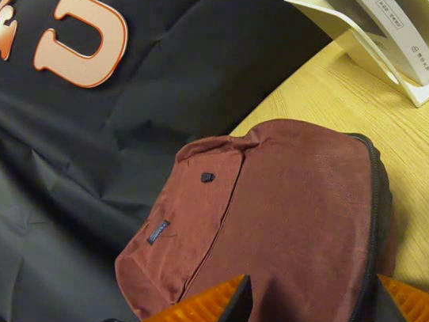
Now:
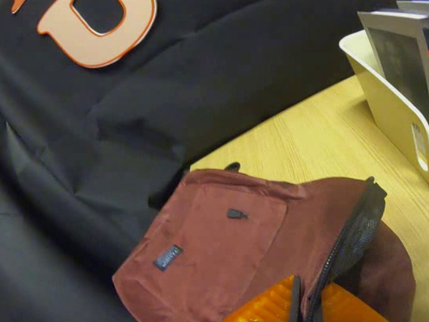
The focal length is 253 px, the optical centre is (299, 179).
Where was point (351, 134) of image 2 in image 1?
[335, 81]
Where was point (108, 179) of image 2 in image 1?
[131, 181]
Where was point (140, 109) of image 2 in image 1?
[144, 112]
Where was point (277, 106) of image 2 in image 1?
[270, 80]
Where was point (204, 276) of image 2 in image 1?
[180, 240]
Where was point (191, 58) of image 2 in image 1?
[171, 55]
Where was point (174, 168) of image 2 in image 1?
hidden
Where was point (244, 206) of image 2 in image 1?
[214, 167]
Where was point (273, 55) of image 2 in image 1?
[246, 33]
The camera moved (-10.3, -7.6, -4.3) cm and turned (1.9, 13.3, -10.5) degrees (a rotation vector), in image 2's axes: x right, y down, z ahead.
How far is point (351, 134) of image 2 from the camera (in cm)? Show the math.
Same point in image 1: (335, 81)
Lens distortion: too large to triangulate
Estimated depth ≈ 49.8 cm
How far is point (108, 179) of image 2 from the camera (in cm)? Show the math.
Same point in image 1: (131, 181)
Lens distortion: too large to triangulate
Estimated depth ≈ 54.0 cm
